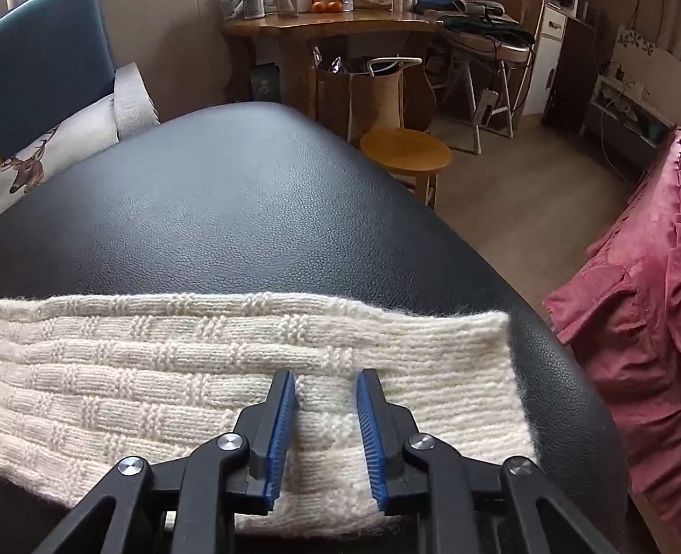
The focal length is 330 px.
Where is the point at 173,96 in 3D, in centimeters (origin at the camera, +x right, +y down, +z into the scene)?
(-55.9, -62.5, 90.6)

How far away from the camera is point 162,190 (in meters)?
0.23

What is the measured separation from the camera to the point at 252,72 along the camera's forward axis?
93.8cm

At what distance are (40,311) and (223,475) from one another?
0.573 ft

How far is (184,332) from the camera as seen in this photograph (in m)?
0.14

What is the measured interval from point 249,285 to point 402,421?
0.370 ft

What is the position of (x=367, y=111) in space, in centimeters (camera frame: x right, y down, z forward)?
(7.7, -45.8, 83.8)

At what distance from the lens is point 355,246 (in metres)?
0.19

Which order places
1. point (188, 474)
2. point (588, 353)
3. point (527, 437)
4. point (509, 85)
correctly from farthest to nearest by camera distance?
point (509, 85) > point (588, 353) > point (527, 437) > point (188, 474)

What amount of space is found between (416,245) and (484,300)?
5.2 cm

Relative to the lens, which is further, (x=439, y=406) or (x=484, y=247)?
(x=484, y=247)

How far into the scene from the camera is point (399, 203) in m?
0.22

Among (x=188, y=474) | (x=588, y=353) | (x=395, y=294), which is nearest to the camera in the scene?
(x=188, y=474)

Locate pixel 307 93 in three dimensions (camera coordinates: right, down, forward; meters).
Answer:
(-0.078, -0.469, 0.755)

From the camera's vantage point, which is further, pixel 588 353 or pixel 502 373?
pixel 588 353

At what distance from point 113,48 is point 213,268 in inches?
42.74

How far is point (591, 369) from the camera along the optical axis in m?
0.36

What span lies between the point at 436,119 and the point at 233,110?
1.29 metres

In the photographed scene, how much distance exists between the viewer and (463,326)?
0.468ft

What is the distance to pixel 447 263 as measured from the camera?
0.601ft

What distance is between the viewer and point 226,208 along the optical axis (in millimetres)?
214

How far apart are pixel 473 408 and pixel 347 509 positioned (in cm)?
6.6

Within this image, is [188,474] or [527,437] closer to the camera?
[188,474]
